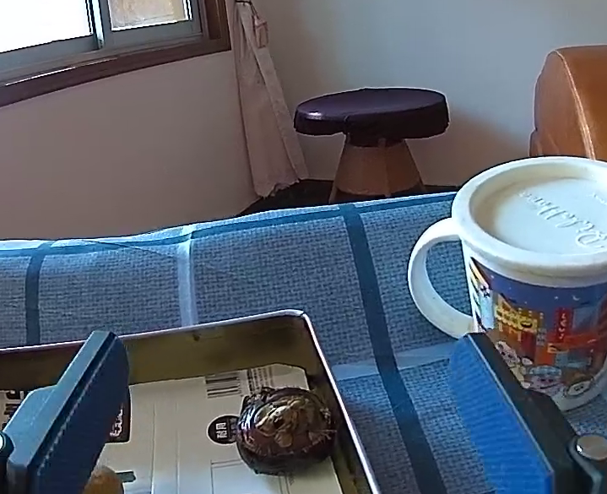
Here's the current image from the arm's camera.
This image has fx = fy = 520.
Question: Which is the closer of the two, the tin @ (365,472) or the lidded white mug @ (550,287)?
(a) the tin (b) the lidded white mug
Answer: (a)

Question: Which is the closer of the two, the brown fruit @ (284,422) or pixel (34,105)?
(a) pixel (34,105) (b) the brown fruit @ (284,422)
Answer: (b)

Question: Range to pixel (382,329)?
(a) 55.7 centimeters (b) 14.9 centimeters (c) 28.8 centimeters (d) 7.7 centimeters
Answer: (c)

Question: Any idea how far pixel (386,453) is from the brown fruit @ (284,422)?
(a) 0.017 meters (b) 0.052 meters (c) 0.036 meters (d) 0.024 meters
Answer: (b)

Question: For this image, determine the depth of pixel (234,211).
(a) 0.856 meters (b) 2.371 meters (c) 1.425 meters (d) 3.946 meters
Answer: (b)

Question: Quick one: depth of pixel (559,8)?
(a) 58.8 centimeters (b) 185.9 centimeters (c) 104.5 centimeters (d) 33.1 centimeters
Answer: (b)

